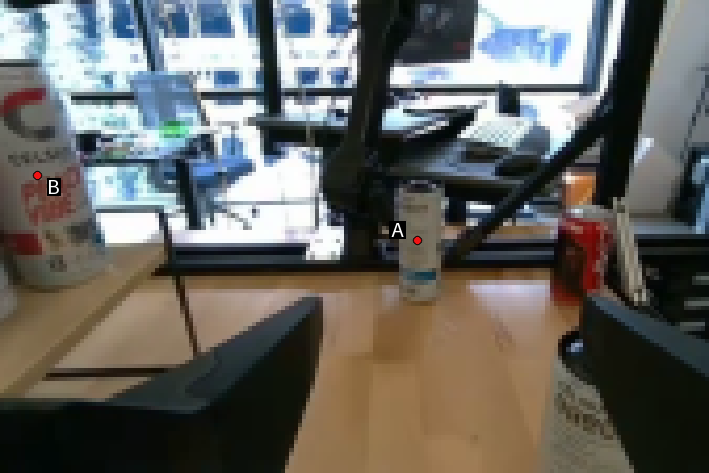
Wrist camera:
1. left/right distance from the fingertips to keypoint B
left by 25.7 centimetres
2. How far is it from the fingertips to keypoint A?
approx. 42.2 centimetres
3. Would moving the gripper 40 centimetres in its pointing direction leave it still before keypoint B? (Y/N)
N
